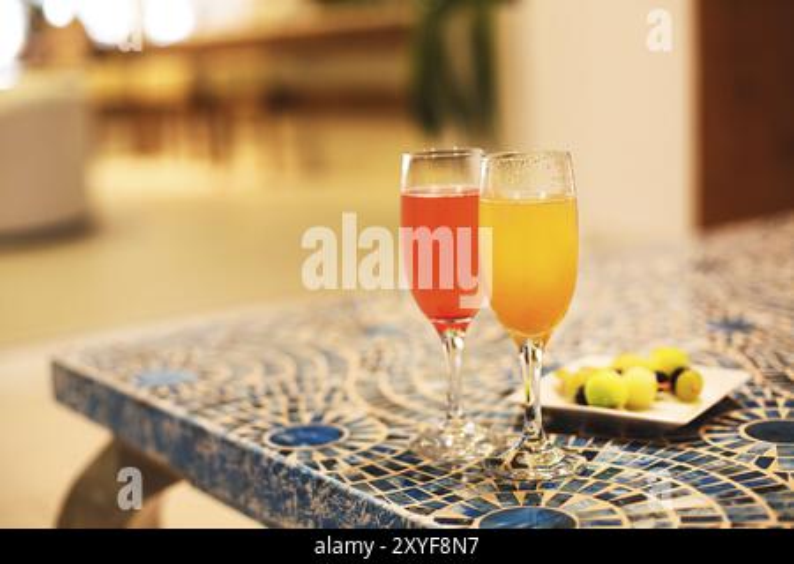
**Could you estimate how far the white rectangular plate at (659, 409) is from the camera?**
40.4 inches

**The glass stem at (531, 393) — depth?**
37.9 inches

**What's the distance to the champagne flute glass at (530, 286) from the camera position?**
37.1 inches

**What's the depth to the point at (470, 177)?**
39.4 inches

**Identify whichever of the point at (397, 395) and the glass base at (533, 462) lies farther from the camera.**
the point at (397, 395)

**How far does the camera sit from the point at (415, 418)?**
43.2 inches

**Checking: how far is the point at (530, 298) from my camera right now?**
37.2 inches

